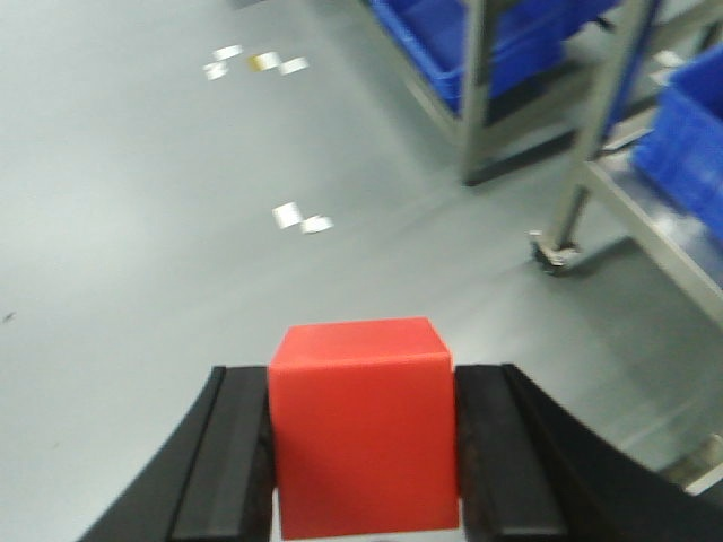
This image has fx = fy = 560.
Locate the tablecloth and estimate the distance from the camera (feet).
Not found.
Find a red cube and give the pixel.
(364, 436)
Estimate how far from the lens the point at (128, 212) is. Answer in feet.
4.4
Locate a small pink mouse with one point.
Not in the image.
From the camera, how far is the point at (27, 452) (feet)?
3.6
